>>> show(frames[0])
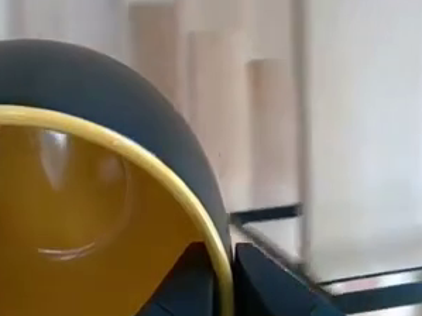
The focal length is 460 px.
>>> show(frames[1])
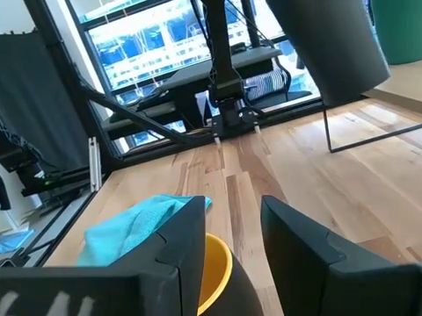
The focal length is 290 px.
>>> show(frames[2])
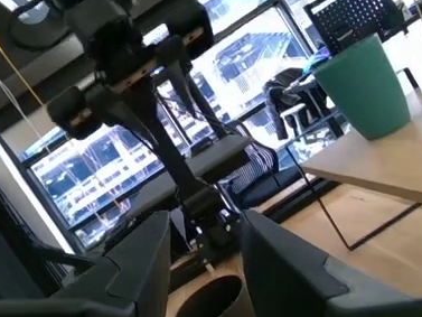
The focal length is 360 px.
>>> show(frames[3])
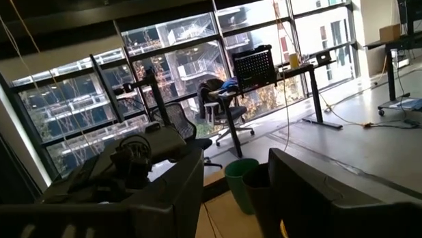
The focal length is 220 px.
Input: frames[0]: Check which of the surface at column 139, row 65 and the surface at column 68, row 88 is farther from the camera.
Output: surface at column 139, row 65
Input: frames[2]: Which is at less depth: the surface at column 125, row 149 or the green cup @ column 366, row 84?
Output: green cup @ column 366, row 84
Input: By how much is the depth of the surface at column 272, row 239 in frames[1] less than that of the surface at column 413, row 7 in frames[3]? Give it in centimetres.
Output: 249.7
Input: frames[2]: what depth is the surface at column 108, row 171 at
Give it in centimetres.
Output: 361.2
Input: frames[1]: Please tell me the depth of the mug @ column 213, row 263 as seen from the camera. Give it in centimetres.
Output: 22.2
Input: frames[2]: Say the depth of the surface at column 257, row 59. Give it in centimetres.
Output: 373.1
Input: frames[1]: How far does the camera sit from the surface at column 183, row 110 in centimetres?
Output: 109.4
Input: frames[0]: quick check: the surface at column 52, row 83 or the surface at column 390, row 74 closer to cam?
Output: surface at column 52, row 83
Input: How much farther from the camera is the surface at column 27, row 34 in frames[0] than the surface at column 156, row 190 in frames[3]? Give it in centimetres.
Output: 26.7
